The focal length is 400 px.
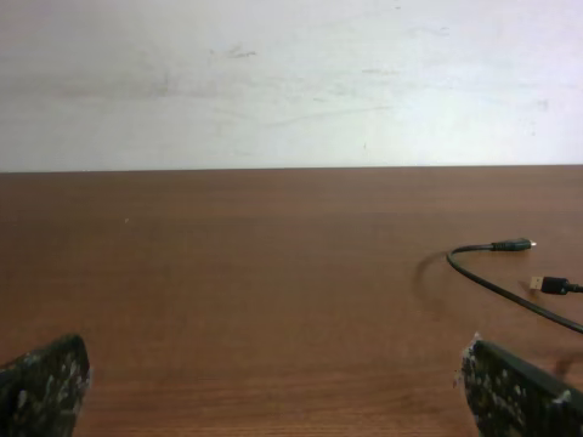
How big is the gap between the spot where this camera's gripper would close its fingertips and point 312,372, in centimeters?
22.0

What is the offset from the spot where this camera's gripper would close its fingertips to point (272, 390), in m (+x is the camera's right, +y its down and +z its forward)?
(-0.011, 0.090, 0.189)

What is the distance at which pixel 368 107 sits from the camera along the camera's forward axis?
23.27 inches

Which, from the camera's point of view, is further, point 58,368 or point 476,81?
point 476,81

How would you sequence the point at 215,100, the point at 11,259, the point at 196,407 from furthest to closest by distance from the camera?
the point at 215,100
the point at 11,259
the point at 196,407

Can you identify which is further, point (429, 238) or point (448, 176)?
point (448, 176)

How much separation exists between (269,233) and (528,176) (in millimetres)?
423

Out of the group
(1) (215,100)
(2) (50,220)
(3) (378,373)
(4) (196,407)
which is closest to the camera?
(4) (196,407)

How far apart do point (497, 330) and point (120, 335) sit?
0.32m

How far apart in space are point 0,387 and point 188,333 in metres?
0.28

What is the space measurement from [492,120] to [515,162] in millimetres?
88

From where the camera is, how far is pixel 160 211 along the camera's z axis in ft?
1.67

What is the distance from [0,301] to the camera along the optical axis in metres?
0.36

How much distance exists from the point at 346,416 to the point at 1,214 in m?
0.50

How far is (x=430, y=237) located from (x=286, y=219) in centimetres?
17.3

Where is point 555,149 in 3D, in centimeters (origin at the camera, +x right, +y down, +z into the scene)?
(42.5, -11.1, 63.7)

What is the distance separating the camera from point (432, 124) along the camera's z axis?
608mm

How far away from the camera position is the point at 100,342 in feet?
1.05

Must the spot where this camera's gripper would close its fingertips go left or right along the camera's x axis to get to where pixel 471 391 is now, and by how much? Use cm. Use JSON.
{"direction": "right", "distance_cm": 4.6}

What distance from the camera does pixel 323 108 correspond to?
589 mm

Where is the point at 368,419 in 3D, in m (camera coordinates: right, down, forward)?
(0.052, 0.136, 0.265)

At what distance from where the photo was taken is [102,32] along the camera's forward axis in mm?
526

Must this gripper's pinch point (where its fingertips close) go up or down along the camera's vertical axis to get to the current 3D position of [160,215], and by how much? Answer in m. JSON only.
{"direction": "up", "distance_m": 0.038}

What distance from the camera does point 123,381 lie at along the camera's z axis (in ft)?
0.94

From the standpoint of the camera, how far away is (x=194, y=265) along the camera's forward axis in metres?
0.41

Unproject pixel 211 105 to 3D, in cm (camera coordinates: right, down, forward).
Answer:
(-11.7, -16.7, 57.9)

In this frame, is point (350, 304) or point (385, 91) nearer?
point (350, 304)
